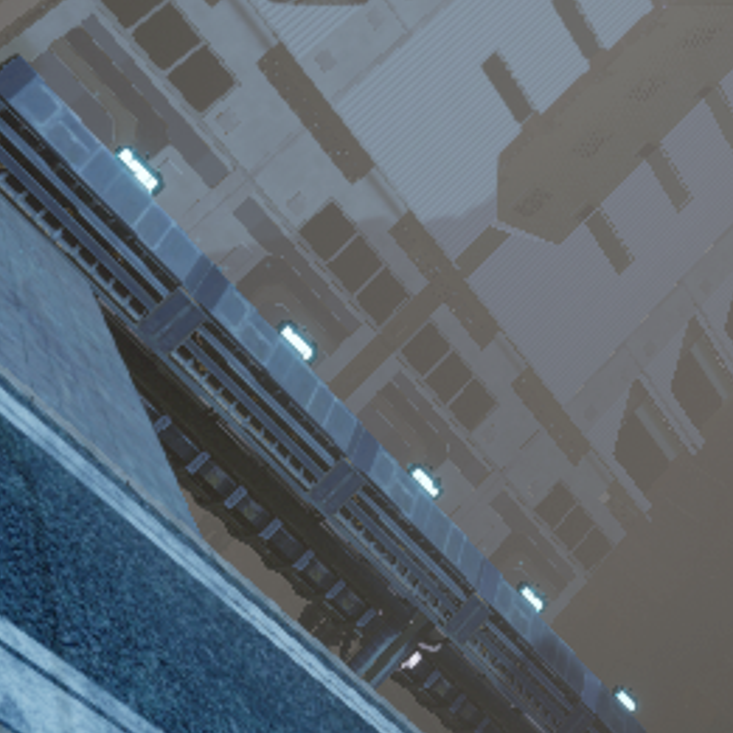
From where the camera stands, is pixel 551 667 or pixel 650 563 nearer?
pixel 551 667

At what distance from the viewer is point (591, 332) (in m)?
58.2

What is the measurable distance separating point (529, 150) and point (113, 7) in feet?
112

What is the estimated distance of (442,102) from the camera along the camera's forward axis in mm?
48186

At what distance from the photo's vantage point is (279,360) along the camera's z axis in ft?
70.1

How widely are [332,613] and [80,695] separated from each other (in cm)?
2048

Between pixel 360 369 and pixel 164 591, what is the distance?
4611cm

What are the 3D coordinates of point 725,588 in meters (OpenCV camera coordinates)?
(25.85, 15.02, 67.77)

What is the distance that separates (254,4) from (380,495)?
28.2 meters

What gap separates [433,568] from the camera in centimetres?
2500

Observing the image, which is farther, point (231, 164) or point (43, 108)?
point (231, 164)

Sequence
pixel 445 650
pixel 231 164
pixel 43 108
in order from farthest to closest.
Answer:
pixel 231 164, pixel 445 650, pixel 43 108

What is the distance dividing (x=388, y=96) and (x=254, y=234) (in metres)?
10.3

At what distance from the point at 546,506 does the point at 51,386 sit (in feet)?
181

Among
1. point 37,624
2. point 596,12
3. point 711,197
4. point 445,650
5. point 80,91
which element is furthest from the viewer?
point 711,197

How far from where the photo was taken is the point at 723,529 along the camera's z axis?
69663 millimetres

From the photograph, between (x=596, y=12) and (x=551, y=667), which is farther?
(x=596, y=12)

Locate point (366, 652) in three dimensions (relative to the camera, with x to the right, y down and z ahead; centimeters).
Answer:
(12, 702, 2576)

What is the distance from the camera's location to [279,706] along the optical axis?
316 inches

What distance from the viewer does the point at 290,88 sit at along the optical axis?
47485 mm

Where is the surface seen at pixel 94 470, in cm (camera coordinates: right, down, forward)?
(-238, 80, 859)

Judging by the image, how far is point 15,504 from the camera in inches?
251

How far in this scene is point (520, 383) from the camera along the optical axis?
61.2 metres
